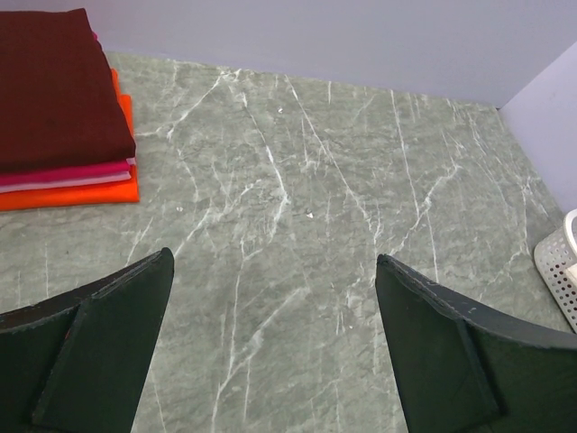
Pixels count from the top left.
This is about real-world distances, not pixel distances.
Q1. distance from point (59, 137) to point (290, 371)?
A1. A straight line from point (59, 137) to point (290, 371) would be 33.8 cm long.

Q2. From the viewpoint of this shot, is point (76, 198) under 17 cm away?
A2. No

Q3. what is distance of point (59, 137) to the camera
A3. Relative to the camera, point (59, 137) sits at a depth of 34.2 cm.

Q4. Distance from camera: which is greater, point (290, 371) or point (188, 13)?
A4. Of point (290, 371) and point (188, 13), the more remote from the camera is point (188, 13).

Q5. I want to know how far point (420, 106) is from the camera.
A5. Along the camera's viewing axis, point (420, 106) is 74.3 cm out.

